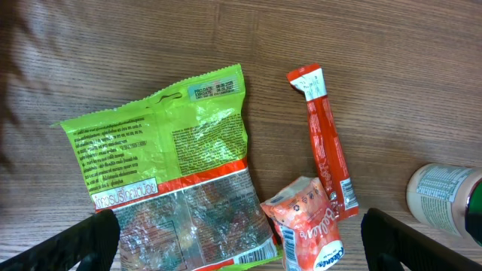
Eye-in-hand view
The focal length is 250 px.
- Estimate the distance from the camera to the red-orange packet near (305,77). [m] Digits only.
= 0.221
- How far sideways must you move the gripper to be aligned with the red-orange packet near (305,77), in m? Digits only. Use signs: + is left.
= -0.058
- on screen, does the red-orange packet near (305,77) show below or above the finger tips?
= above
